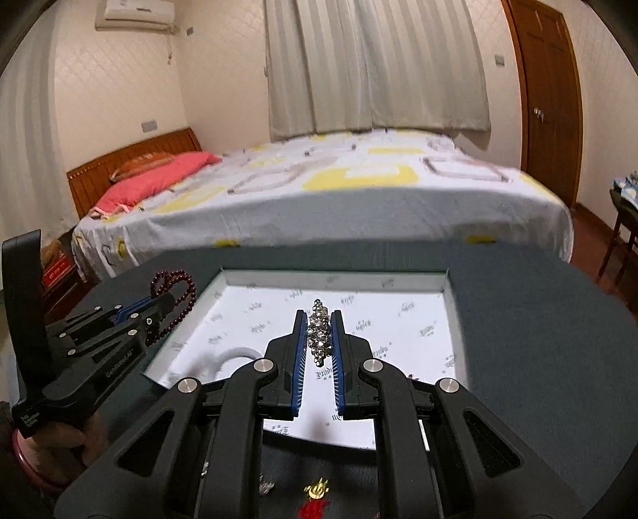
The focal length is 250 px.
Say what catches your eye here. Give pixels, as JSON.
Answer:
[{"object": "white bangle", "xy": [235, 357]}]

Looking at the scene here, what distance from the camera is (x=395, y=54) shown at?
47.03 inches

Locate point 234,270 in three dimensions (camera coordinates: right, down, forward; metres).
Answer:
(-0.130, 0.020, 0.361)

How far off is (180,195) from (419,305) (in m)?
0.954

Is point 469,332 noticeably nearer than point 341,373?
No

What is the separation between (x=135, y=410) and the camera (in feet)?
0.619

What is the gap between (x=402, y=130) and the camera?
151.6 centimetres

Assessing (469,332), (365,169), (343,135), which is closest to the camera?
(469,332)

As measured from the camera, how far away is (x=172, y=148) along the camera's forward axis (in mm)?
1684

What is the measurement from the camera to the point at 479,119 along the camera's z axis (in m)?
1.297

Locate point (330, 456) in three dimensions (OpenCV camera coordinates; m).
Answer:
(0.009, 0.163, 0.152)

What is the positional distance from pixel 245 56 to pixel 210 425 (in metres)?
2.276

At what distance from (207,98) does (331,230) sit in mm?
2101

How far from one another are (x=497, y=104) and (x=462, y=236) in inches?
67.84

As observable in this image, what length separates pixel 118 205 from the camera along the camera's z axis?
0.959m

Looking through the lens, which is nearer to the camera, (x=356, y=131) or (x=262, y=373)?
(x=262, y=373)

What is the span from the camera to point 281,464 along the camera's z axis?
0.150m

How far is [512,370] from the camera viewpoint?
0.175 metres
